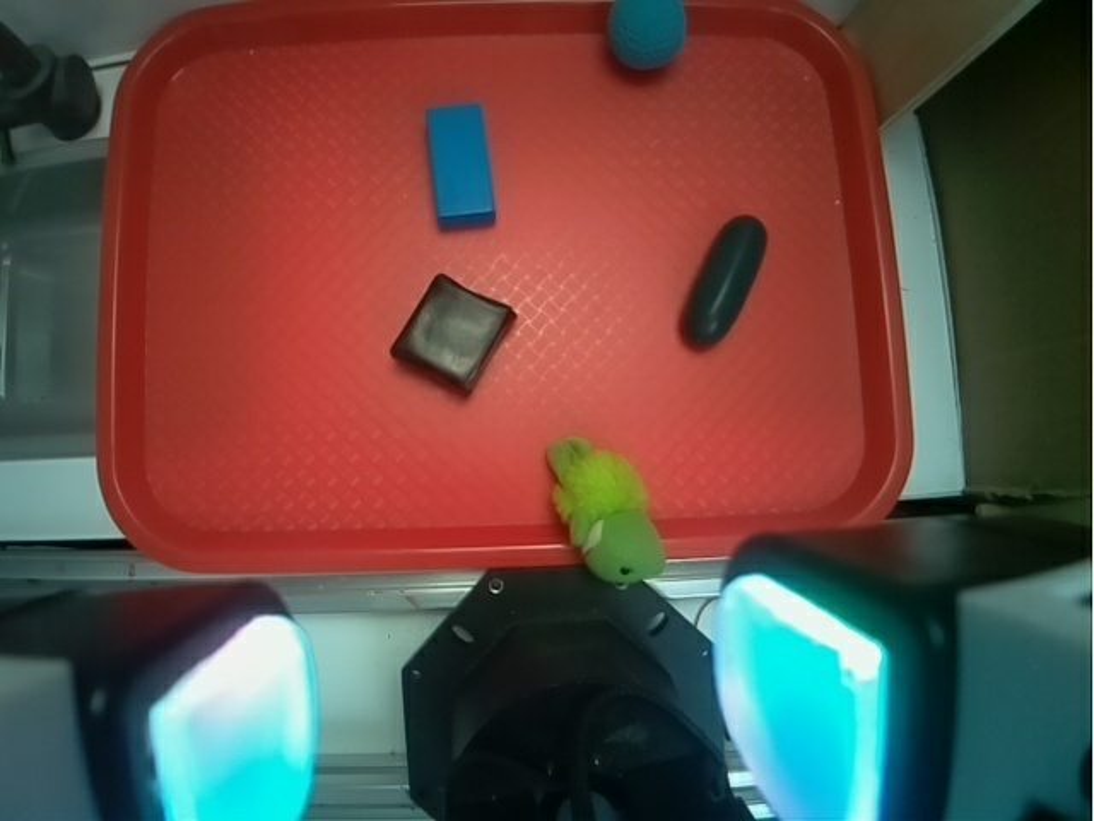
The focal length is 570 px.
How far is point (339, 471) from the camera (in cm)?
28.7
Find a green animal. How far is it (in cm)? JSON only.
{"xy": [609, 513], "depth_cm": 25.2}
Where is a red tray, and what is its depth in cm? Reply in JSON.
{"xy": [156, 341], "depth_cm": 29.0}
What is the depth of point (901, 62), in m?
0.27
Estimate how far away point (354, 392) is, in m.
0.29
